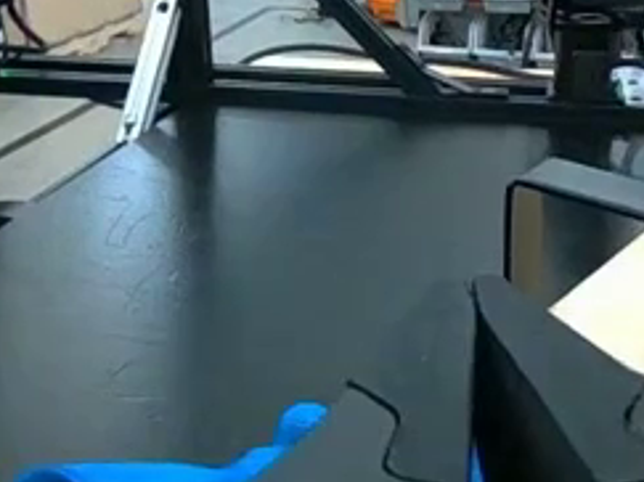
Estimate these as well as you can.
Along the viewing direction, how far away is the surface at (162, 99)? Approximately 75.5 cm.
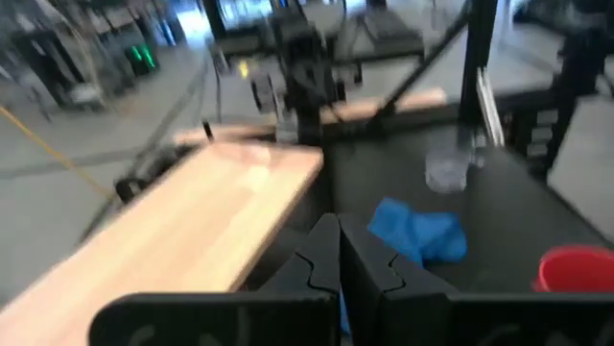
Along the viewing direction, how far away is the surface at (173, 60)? Approximately 508.3 cm.
